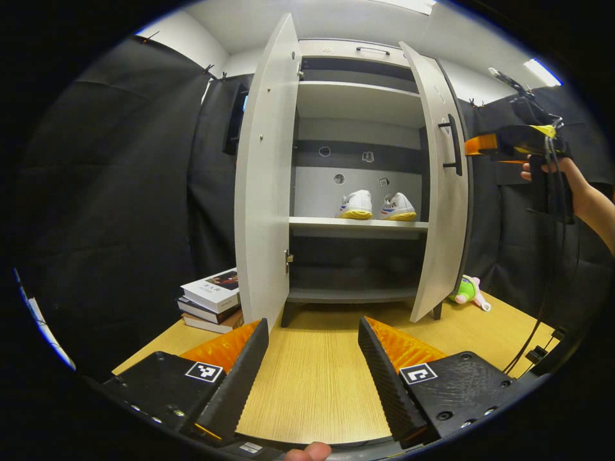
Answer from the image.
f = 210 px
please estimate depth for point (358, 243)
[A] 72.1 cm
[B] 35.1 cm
A
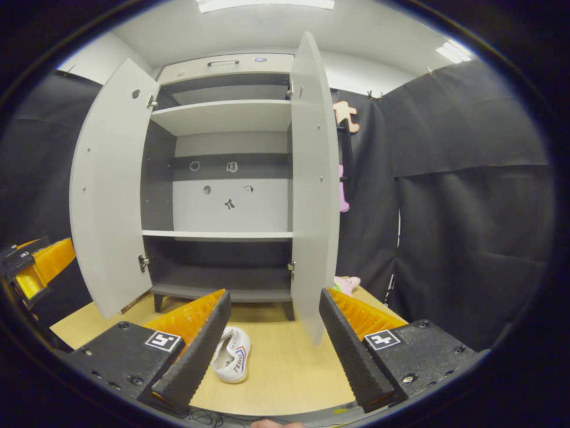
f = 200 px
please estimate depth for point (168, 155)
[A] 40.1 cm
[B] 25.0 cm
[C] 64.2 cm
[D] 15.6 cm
C
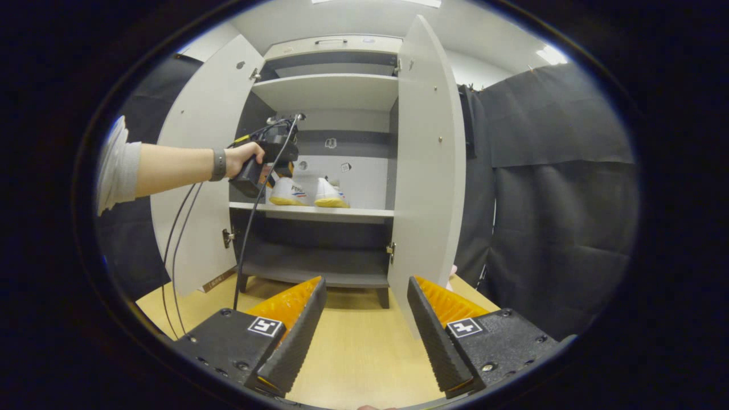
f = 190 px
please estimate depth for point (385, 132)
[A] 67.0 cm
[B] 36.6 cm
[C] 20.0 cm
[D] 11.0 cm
A
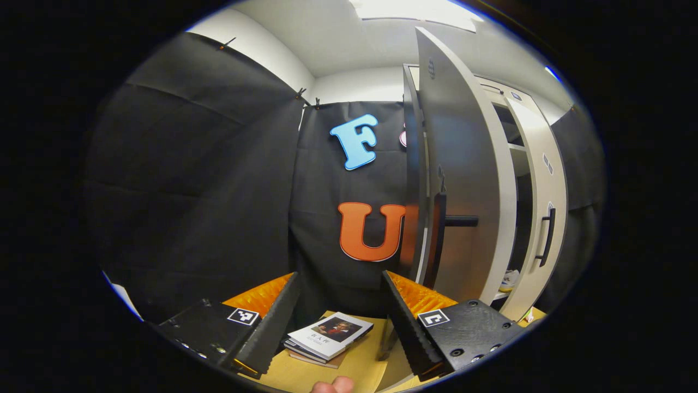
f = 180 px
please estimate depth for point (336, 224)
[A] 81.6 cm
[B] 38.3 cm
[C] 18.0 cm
A
